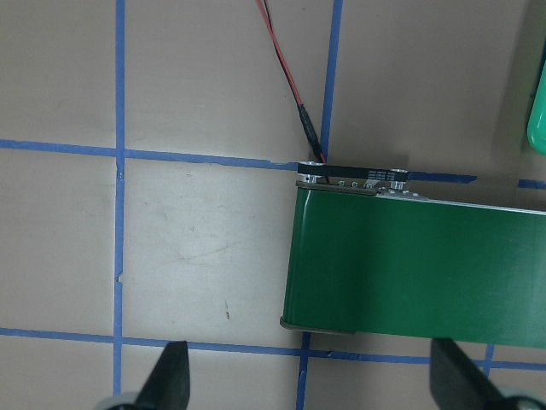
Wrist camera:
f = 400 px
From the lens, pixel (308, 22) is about 44.0 centimeters away.
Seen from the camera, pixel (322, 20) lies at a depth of 44.0 centimeters.
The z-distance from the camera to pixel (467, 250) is 41.6 centimeters.
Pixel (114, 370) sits 51.1 centimeters from the camera.
